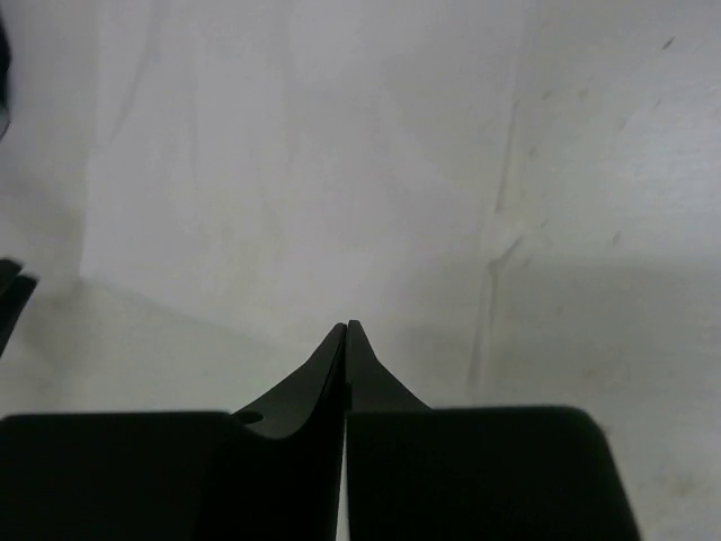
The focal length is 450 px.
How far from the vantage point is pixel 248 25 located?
0.267 metres

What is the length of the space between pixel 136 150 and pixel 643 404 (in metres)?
0.358

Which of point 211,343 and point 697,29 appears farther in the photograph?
point 211,343

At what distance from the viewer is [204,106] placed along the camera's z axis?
0.958 ft

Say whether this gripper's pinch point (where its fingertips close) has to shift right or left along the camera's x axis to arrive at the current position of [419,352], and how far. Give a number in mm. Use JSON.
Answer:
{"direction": "right", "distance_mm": 33}

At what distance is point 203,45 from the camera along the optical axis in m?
0.289

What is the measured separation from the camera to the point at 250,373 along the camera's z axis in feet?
0.935

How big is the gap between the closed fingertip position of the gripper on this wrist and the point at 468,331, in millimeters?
80

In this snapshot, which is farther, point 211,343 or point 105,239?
point 105,239

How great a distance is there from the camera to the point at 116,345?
0.370 meters

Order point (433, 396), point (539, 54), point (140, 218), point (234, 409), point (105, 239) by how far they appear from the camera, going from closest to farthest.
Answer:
point (539, 54) < point (433, 396) < point (234, 409) < point (140, 218) < point (105, 239)

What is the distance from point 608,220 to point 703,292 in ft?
0.135

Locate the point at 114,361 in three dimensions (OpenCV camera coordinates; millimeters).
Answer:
(-211, 74, 374)

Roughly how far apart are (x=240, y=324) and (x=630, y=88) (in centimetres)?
24.1

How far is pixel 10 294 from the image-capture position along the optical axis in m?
0.342

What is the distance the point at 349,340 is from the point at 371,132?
0.137 m

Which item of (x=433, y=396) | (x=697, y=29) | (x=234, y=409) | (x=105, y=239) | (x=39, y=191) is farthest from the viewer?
(x=39, y=191)

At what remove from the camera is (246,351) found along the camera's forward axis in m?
0.286

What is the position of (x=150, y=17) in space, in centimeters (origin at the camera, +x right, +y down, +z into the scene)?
(-15.4, -18.6, 31.7)

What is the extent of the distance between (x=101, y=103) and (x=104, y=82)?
0.016 meters

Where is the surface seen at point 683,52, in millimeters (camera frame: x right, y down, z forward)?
(115, -80, 158)

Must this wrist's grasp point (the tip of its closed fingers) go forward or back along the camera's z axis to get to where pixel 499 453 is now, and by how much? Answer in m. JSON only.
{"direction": "back", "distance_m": 0.117}

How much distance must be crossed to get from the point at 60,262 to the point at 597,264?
44.8cm

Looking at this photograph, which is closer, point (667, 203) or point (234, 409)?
point (667, 203)

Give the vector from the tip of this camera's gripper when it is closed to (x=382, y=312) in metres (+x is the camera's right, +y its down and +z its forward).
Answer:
(0.015, 0.001, 0.081)

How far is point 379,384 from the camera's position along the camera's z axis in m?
0.092

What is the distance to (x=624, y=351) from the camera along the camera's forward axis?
174 millimetres
